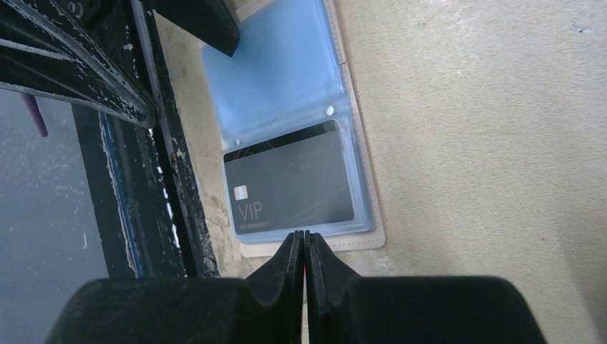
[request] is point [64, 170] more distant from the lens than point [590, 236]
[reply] Yes.
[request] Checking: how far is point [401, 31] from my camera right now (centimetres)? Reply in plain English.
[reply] By my estimate, point [401, 31] is 15.6 centimetres from the camera.
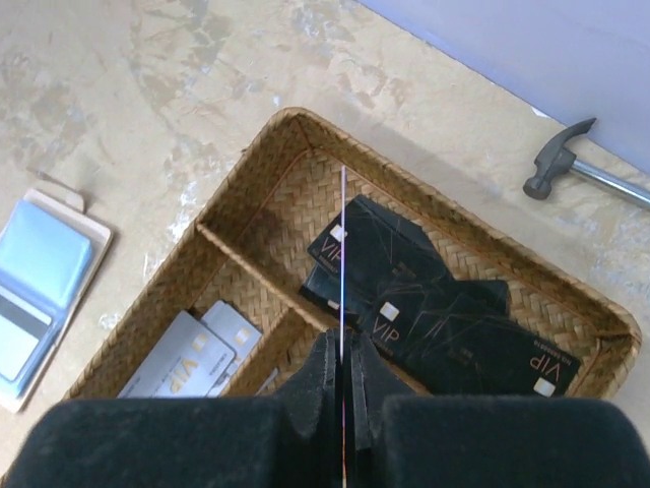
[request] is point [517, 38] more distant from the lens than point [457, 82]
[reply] No.
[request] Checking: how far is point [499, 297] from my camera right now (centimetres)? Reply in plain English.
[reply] By my estimate, point [499, 297] is 28.7 centimetres from the camera.
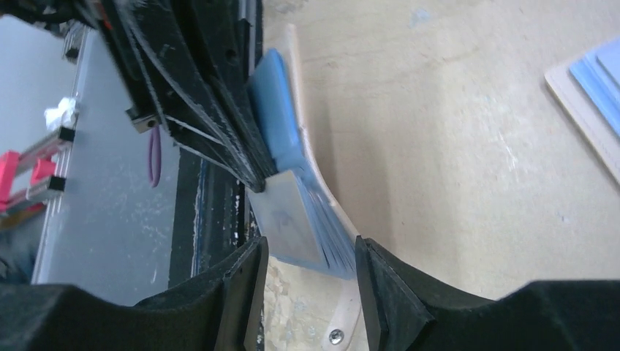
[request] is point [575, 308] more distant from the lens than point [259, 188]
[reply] No.
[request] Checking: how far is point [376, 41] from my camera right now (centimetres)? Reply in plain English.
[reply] By my estimate, point [376, 41] is 28.8 centimetres from the camera.
